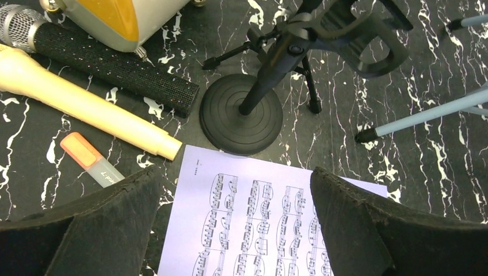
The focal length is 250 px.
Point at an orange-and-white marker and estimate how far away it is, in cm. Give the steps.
Pixel: (80, 149)
Endpoints: (84, 168), (99, 153)
Span in the image = √((99 - 84)² + (168 - 153)²) = 21 px
Actual span ≈ 2.3 cm
Distance from the camera = focal length × actual span / span in the image = 250 × 2.3 / 21 = 27.4 cm
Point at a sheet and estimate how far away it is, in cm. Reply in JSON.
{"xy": [243, 232], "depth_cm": 31.1}
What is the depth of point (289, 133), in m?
0.352
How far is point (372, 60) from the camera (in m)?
0.410
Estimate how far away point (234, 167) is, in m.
0.326
